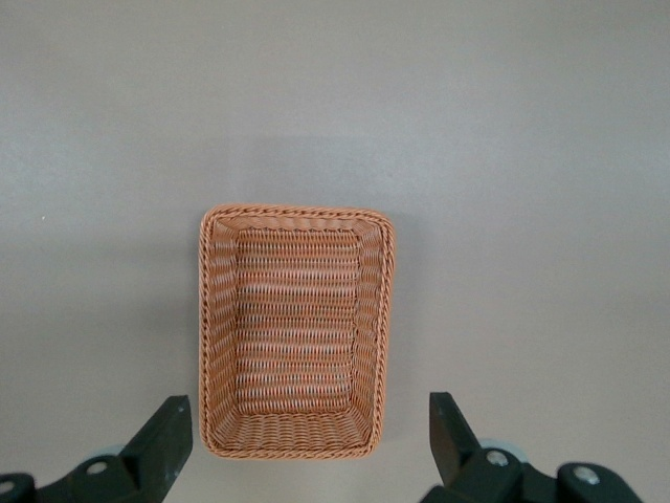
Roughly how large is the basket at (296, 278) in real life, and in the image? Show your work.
Real size ~ 33.6 cm
Edge pixels: (291, 457), (298, 206)
Size in the image = sqrt((298 - 291)**2 + (457 - 206)**2) = 251 px
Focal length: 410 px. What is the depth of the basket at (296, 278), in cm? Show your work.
Depth = focal length * real size / size in the image = 410 * 33.6 / 251 = 54.9 cm
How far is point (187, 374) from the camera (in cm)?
58.3
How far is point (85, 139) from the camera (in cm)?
53.4
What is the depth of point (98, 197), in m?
0.545
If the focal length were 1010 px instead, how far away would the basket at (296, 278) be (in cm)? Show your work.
Depth = focal length * real size / size in the image = 1010 * 33.6 / 251 = 135.2 cm
